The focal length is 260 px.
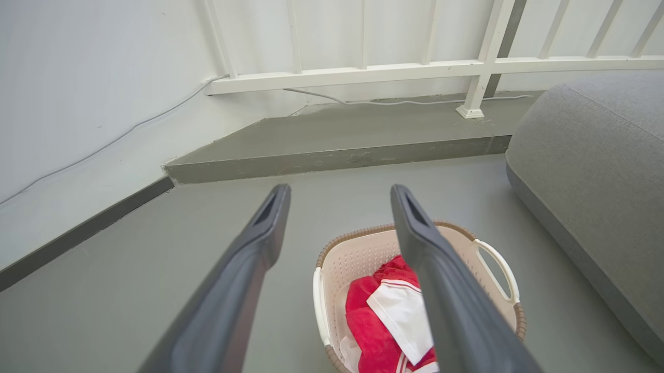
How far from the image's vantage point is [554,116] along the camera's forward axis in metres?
0.498

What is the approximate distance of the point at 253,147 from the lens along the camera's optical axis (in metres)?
0.804

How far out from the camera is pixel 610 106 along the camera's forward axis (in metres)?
0.415

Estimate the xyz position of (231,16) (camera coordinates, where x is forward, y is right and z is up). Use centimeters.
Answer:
(70.7, -28.2, 45.7)

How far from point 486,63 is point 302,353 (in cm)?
92.0

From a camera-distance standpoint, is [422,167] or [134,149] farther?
[422,167]

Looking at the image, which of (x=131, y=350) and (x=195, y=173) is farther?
(x=195, y=173)

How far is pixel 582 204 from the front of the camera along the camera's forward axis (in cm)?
44.2

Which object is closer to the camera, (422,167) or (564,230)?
(564,230)

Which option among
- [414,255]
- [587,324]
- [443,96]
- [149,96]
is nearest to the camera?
[414,255]

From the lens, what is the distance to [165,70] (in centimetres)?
63.9

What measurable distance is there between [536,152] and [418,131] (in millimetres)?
351

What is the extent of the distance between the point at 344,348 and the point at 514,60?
0.946 meters

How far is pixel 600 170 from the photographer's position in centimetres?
40.8

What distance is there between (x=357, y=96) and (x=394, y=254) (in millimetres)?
723

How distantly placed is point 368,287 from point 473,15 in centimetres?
102.6

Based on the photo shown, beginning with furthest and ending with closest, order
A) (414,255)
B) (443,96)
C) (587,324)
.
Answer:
(443,96), (587,324), (414,255)

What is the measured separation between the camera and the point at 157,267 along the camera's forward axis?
0.583 m

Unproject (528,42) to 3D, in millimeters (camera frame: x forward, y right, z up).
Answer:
(941, 762, 521)

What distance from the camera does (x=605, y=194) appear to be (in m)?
0.402

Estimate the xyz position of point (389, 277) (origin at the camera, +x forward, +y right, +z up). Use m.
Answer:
(0.474, 0.110, -0.189)

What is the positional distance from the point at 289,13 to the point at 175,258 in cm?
67.4

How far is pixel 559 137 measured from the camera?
48.4cm
